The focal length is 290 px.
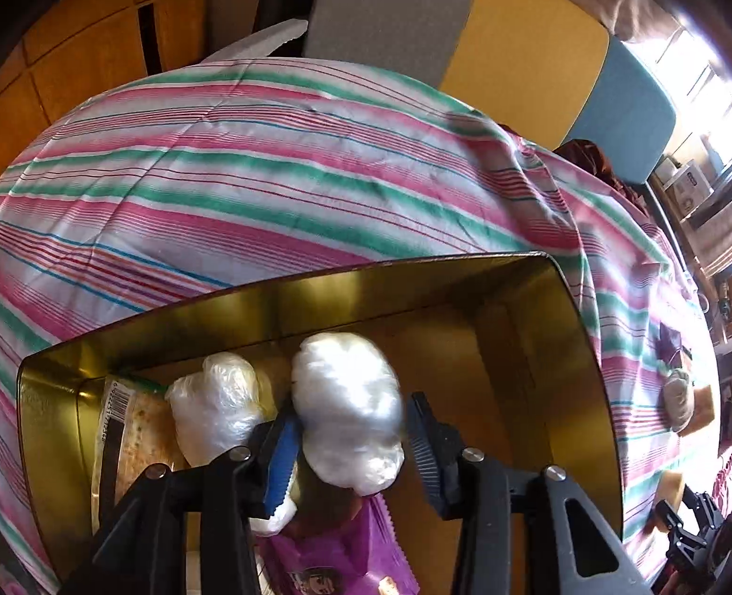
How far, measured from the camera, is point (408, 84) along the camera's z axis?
25.1 centimetres

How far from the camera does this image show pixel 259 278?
0.150 m

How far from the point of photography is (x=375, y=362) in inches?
4.27

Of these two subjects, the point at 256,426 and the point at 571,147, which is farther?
the point at 571,147

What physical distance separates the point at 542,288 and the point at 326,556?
159mm

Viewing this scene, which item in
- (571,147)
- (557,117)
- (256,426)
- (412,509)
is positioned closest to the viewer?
(256,426)

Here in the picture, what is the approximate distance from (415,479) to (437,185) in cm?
19.5

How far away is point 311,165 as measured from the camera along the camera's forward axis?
0.191 meters

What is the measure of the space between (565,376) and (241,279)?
0.182 metres

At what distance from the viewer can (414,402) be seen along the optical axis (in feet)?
0.337

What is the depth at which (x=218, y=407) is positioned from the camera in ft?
0.284

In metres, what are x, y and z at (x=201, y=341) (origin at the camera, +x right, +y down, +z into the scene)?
(-0.073, 0.019, 0.113)

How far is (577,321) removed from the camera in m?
0.114

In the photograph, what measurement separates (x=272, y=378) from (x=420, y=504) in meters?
0.096

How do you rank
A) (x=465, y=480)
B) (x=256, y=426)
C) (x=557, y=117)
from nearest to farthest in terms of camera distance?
(x=465, y=480) → (x=256, y=426) → (x=557, y=117)

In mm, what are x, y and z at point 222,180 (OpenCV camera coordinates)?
(-98, -83, 174)

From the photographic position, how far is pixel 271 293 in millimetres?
99

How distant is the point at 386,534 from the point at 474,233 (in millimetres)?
186

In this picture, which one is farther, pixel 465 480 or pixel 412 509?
pixel 412 509

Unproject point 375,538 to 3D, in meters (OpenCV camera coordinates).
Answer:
(0.005, 0.093, 0.084)

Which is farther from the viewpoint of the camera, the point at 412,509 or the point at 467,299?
the point at 467,299

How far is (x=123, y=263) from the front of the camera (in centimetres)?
13.6

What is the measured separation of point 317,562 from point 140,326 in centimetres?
11.1
